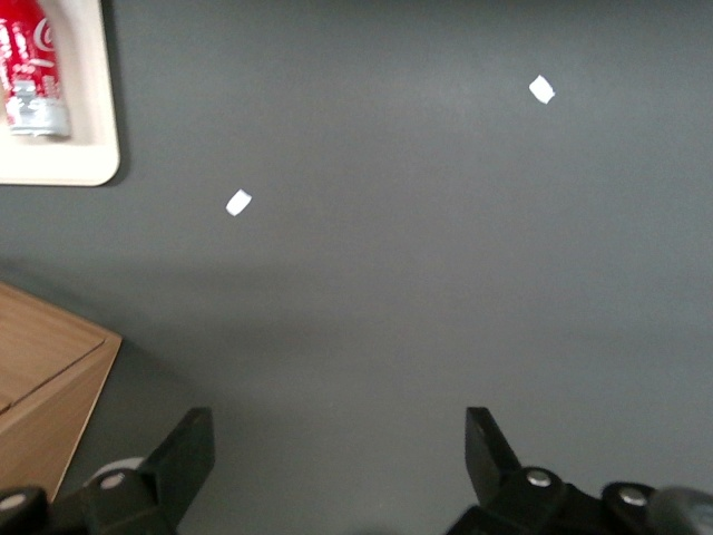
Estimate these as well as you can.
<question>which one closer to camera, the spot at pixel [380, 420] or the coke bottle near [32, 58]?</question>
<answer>coke bottle near [32, 58]</answer>
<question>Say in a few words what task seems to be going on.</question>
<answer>Possibly a tabletop pick-and-place task</answer>
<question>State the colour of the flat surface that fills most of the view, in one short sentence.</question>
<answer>The surface is grey.</answer>
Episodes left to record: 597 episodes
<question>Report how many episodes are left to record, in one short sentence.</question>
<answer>There are 597 episodes left to record.</answer>
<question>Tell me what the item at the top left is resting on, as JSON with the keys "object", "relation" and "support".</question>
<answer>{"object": "red and silver can", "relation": "on", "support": "cream tray"}</answer>
